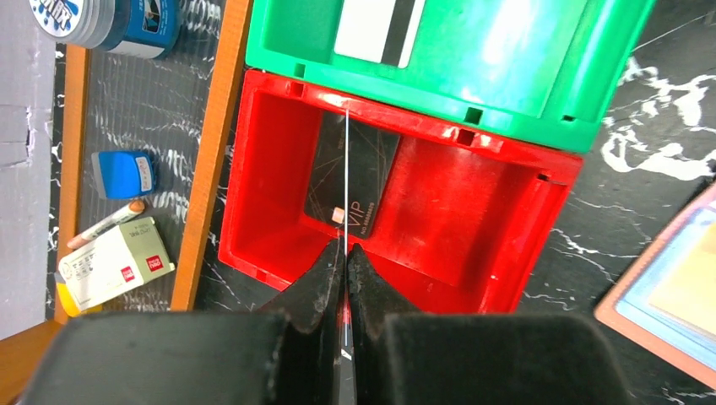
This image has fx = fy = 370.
Estimate the true distance between the point at (x=566, y=98) and the point at (x=486, y=99).
A. 97 millimeters
B. 57 millimeters
B. 57 millimeters
In terms of depth, which comes first from the camera: the point at (x=319, y=148) or the point at (x=566, y=98)?
A. the point at (x=566, y=98)
B. the point at (x=319, y=148)
A. the point at (x=566, y=98)
Looking at this photo, what's the depth of the point at (x=284, y=210)?
A. 159 millimeters
B. 266 millimeters
C. 95 millimeters
B. 266 millimeters
